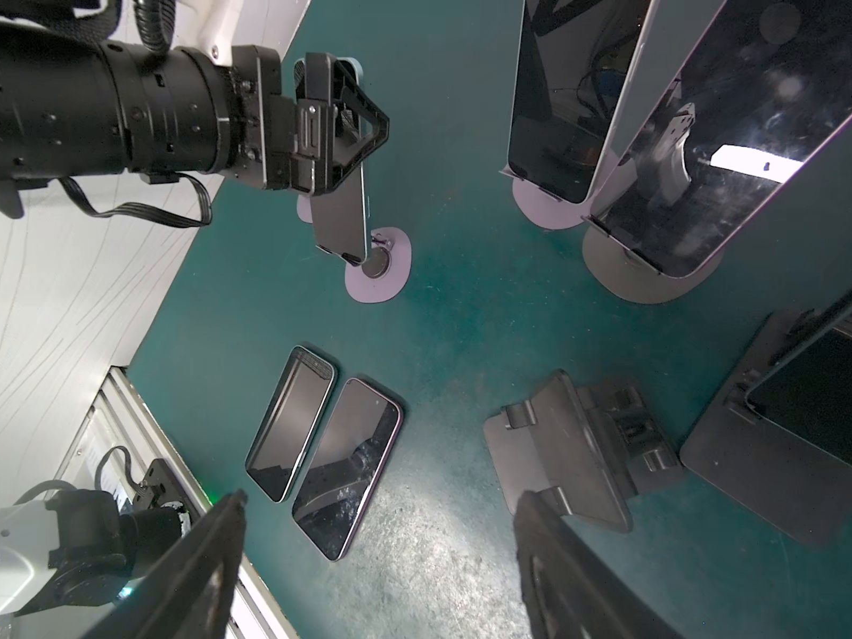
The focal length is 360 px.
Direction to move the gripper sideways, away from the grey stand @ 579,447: left.
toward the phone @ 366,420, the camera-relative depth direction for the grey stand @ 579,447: farther
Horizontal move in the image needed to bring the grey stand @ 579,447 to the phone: left.
